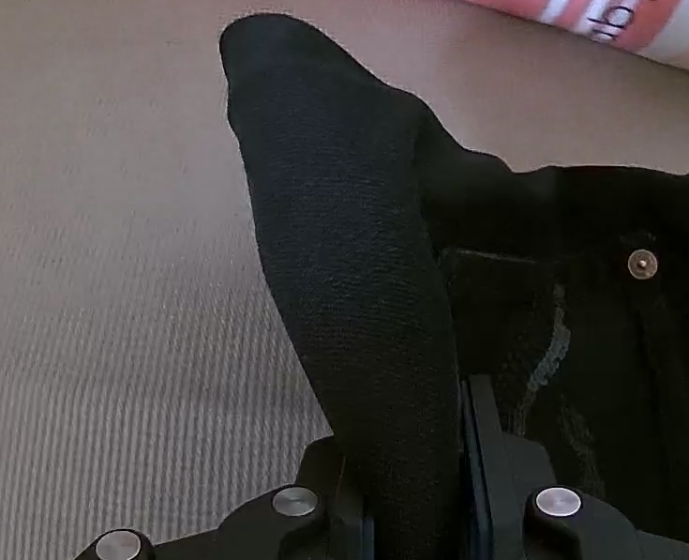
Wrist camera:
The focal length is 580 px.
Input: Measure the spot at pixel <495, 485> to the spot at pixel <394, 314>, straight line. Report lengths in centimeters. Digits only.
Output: 3.4
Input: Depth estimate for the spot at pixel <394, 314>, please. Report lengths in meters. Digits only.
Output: 0.100
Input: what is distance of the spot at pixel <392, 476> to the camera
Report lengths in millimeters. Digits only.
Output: 91
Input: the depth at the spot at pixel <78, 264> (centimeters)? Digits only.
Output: 20.3
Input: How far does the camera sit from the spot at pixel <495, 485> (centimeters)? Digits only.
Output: 8.4
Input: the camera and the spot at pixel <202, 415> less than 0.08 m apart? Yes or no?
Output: no
